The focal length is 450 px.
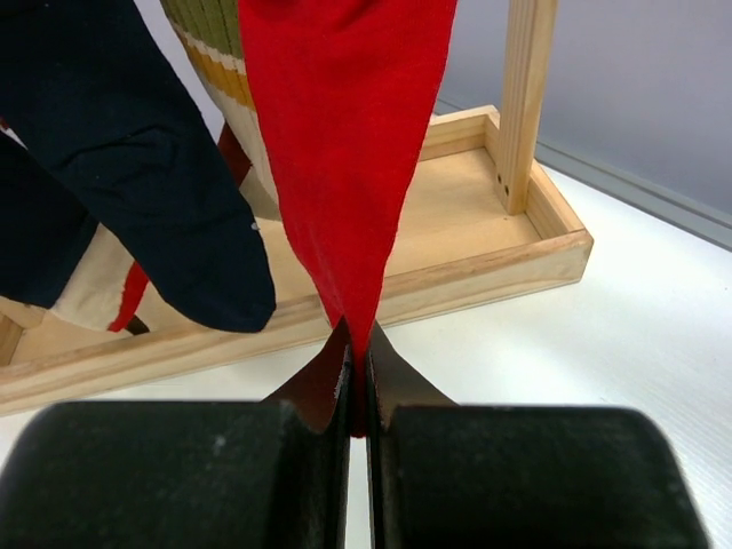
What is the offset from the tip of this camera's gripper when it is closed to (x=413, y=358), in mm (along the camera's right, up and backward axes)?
(42, -51, -230)

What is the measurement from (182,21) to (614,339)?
36.7 centimetres

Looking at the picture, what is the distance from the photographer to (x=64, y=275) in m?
0.277

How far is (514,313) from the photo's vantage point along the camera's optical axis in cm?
39.3

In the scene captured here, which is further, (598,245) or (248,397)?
(598,245)

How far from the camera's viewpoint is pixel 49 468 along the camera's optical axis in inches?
1.24

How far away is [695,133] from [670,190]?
0.065m

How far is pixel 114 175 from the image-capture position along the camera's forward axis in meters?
0.205

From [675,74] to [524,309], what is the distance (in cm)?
29.8

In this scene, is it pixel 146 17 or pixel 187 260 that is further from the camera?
pixel 146 17

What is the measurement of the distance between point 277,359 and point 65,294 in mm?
172

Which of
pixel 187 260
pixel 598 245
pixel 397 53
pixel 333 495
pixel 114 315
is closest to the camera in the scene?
pixel 333 495

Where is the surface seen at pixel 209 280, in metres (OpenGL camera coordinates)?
(-0.089, -0.002, -0.253)

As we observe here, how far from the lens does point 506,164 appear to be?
1.439 feet

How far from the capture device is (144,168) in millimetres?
208

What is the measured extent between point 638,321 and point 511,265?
0.117m

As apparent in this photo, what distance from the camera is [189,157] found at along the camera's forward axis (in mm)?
217

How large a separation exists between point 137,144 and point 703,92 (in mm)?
514

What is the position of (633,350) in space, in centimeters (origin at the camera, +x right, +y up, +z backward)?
(21.3, -5.9, -35.6)

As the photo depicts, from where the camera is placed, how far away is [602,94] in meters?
0.521

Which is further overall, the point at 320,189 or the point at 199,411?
the point at 320,189

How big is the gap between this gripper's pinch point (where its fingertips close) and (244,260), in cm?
12.8

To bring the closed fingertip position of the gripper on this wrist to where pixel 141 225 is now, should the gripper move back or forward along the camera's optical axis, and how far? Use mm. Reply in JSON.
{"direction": "forward", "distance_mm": 75}

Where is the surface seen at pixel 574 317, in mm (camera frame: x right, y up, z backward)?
(178, -35, -383)

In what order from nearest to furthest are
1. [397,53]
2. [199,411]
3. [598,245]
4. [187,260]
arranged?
[199,411] < [397,53] < [187,260] < [598,245]

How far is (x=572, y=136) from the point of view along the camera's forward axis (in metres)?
0.580

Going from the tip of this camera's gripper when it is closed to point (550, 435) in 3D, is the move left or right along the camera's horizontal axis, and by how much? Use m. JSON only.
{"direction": "right", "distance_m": 0.017}
